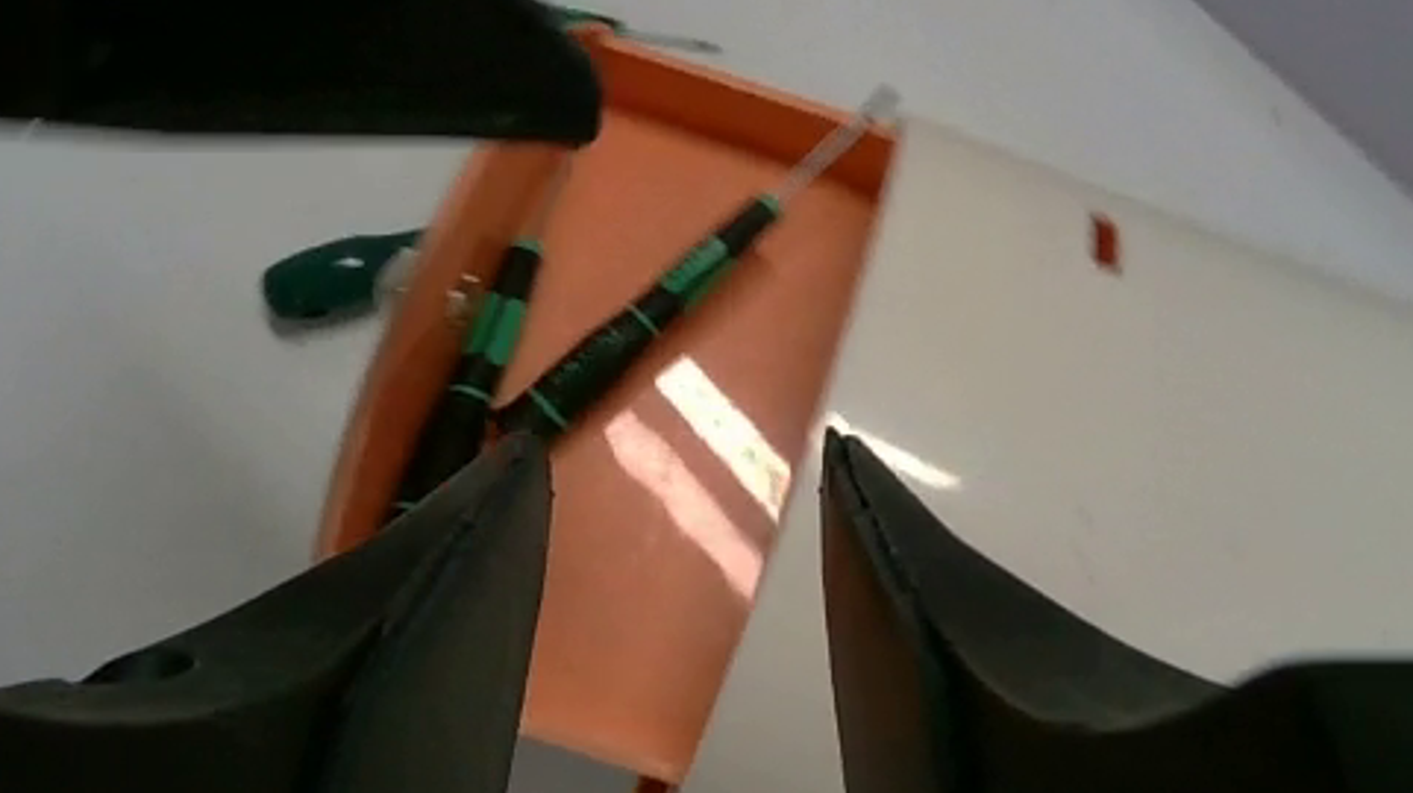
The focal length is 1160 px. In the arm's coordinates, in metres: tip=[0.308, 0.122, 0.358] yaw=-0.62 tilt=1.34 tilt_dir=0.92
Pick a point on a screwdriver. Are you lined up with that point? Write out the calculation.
Screwdriver: at (609, 348)
Spot straight below the gripper: (617, 671)
Offset right in the image ≈ -0.007 m
Offset up in the image ≈ 0.082 m
Image right, in the arm's axes = (cos(yaw), sin(yaw)) = (cos(-0.62), sin(-0.62)) = (0.814, -0.581)
Image up, in the arm's axes = (-sin(yaw), cos(yaw)) = (0.581, 0.814)
Move = offset right × image right + offset up × image up = -0.007 × (0.814, -0.581) + 0.082 × (0.581, 0.814) = (0.042, 0.071) m
New position = tip + move = (0.308, 0.122) + (0.042, 0.071) = (0.350, 0.193) m
Distance to move = √(0.042² + 0.071²) = 0.082 m
Lined up (within 0.02 m)? 0.082 ≥ 0.02, so no
